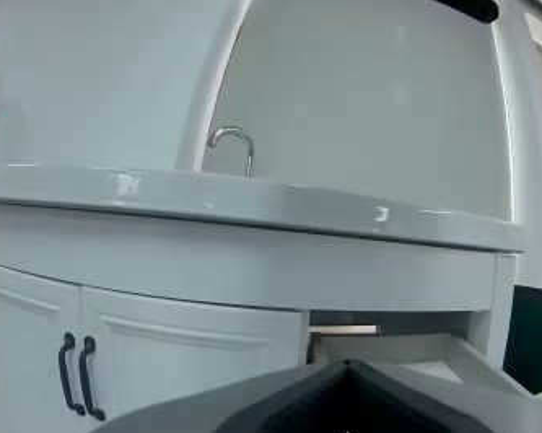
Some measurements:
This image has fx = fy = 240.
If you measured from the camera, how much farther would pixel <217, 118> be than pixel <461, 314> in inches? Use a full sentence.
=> Along the optical axis, pixel <217, 118> lies beyond pixel <461, 314> by 27.3 inches.
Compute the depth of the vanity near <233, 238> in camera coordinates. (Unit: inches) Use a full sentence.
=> The range from the camera to the vanity near <233, 238> is 11.3 inches.
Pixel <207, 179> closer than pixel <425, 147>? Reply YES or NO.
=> YES
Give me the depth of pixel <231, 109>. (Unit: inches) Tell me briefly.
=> The distance between the lens and pixel <231, 109> is 39.5 inches.
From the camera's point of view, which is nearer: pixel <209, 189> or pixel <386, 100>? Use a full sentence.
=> Looking at pixel <209, 189> and pixel <386, 100>, the camera sits closer to pixel <209, 189>.
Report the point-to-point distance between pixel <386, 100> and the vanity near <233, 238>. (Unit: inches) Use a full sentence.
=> The segment joining pixel <386, 100> and the vanity near <233, 238> has a length of 40.4 inches.
